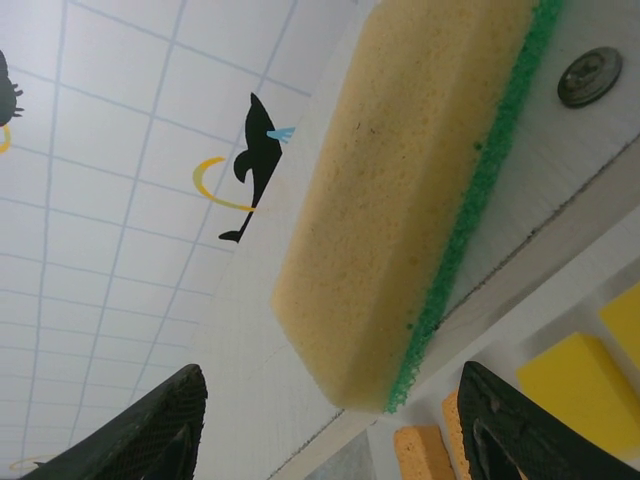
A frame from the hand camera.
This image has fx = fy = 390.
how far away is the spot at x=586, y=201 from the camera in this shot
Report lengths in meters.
0.075
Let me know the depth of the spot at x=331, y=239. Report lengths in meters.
0.123
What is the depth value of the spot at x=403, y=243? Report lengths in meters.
0.093
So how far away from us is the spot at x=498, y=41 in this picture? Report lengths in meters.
0.088
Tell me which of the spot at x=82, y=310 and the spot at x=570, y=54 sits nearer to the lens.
spot at x=570, y=54
